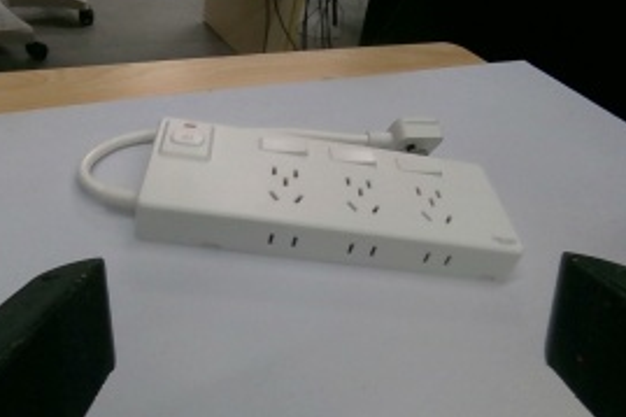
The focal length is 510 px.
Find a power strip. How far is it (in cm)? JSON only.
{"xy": [268, 192], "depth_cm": 27.7}
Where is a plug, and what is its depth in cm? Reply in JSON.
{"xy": [415, 131], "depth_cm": 34.2}
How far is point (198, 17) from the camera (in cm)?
218.4
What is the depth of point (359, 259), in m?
0.280
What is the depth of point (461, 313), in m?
0.273
